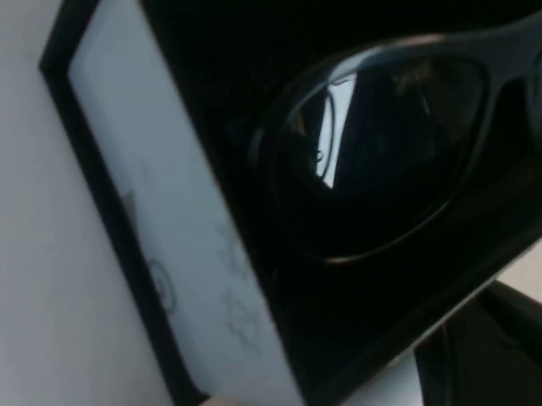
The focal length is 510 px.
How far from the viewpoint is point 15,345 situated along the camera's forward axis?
9.0cm

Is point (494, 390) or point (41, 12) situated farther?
point (41, 12)

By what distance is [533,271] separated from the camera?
0.543ft

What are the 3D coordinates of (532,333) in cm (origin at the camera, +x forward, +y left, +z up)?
(8.6, -4.4, -2.1)

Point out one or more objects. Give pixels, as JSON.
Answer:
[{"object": "pale patterned side strip", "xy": [169, 245]}]

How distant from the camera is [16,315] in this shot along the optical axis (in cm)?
9.2

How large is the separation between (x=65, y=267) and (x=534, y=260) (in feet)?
0.468

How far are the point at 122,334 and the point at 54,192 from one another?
0.030 metres

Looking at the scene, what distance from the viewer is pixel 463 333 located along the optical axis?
86 millimetres

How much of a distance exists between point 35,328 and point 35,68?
51 millimetres

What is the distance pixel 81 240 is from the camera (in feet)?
0.328

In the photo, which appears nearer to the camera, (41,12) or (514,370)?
(514,370)

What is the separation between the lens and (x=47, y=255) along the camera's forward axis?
0.316 ft

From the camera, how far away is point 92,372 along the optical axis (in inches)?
3.70

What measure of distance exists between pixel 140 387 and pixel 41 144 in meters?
0.051

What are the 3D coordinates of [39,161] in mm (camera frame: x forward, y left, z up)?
(100, 44, 9)

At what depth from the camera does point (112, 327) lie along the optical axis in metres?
0.099
